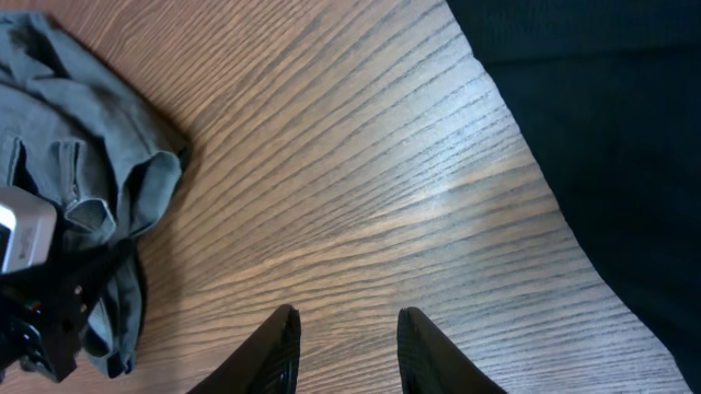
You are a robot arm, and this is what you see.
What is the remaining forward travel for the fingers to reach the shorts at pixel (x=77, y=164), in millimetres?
155
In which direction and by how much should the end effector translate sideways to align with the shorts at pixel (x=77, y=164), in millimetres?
left: 186
